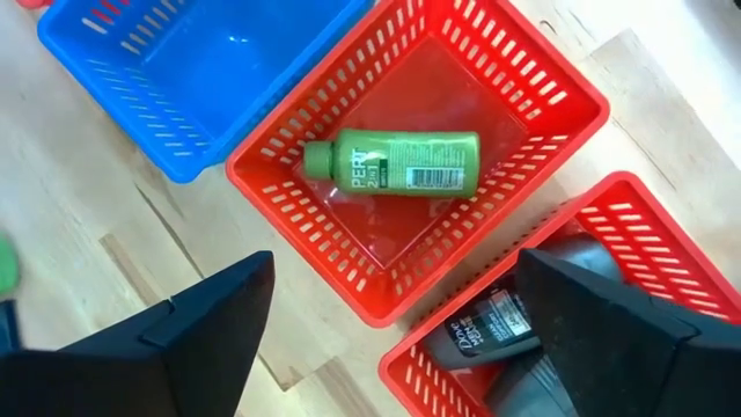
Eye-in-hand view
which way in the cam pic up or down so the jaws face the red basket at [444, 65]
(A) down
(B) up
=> B
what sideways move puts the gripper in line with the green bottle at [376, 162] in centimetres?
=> 0.7 cm left
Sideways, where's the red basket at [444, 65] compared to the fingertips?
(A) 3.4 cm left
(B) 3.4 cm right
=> B
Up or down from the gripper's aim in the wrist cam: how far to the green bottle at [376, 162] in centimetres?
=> 0.6 cm up
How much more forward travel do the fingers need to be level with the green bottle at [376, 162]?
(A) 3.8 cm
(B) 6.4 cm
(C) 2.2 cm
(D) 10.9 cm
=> D
